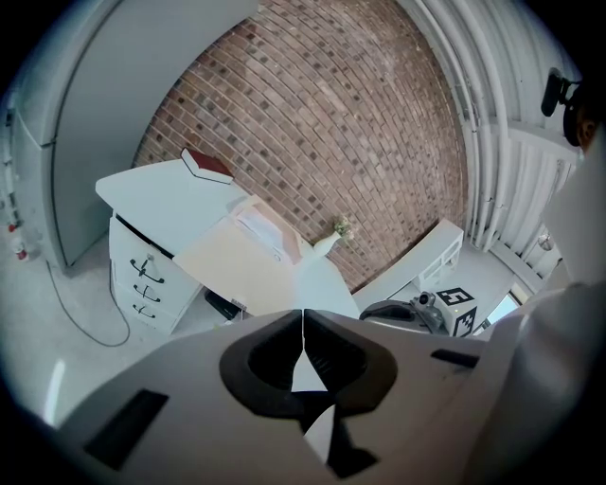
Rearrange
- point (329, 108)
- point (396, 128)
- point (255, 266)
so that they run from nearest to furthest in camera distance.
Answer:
1. point (255, 266)
2. point (329, 108)
3. point (396, 128)

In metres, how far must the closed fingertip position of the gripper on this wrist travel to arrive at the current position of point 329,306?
0.599

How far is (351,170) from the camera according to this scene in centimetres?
86.7

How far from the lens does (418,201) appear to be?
113.2 centimetres

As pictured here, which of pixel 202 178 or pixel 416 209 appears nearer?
pixel 202 178

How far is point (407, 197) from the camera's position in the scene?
108.0 centimetres

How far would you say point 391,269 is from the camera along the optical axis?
4.706ft

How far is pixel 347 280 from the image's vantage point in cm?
152.5

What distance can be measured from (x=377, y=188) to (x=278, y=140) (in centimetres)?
77.1

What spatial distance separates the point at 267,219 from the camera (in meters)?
0.748

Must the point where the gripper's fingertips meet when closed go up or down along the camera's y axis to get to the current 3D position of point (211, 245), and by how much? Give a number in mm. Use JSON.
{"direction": "up", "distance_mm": 41}

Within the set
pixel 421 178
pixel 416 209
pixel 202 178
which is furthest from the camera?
pixel 416 209

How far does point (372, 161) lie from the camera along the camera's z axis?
854mm

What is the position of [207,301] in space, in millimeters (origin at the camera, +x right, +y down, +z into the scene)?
(-707, 459, 927)

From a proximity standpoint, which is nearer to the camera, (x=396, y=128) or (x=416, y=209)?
(x=396, y=128)

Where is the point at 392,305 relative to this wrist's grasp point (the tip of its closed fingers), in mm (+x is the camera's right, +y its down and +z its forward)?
(157, 64, 113)

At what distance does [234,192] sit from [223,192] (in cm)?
9.1

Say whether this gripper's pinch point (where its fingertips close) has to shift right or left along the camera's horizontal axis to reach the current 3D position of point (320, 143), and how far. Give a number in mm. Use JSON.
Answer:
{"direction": "right", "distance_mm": 103}

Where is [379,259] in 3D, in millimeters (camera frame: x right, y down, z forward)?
(844, 196, 1445)

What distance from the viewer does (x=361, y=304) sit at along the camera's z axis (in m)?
1.440

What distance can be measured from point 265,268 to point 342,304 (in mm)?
540

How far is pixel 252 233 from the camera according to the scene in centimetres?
54.2

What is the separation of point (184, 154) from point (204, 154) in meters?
0.111

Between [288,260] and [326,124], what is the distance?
78.0 cm

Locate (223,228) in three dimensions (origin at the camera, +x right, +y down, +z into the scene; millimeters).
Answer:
(-247, -39, 424)

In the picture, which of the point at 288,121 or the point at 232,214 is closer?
the point at 232,214

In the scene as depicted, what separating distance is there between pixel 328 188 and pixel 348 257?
27.39 inches
